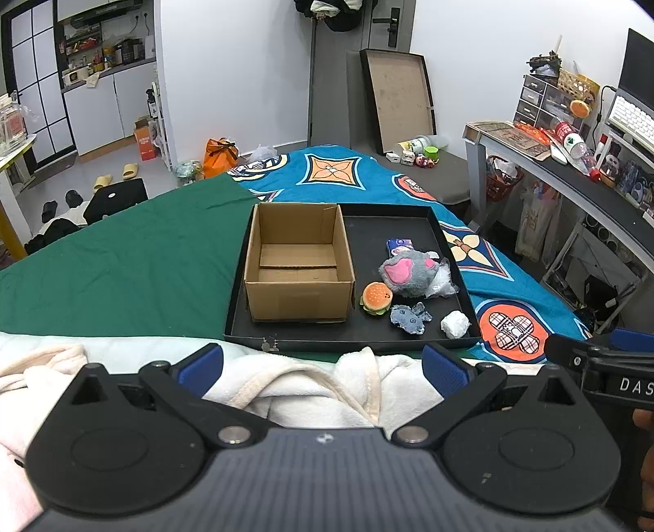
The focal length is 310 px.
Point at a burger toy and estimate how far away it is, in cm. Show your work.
Pixel: (376, 299)
Opposite edges: (361, 295), (391, 302)
Apparent span = √((391 - 361)² + (302 - 295)²) = 31 px
Physical span ≈ 4.7 cm
Distance = focal length × physical span / apparent span = 310 × 4.7 / 31 = 47.0 cm
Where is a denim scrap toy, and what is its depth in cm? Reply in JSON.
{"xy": [411, 319], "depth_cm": 44.2}
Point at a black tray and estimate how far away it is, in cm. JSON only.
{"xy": [352, 342], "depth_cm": 39.9}
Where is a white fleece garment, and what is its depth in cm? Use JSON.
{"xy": [311, 389], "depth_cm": 32.4}
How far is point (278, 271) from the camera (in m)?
0.510
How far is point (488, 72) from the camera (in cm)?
77.3
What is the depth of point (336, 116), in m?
1.557
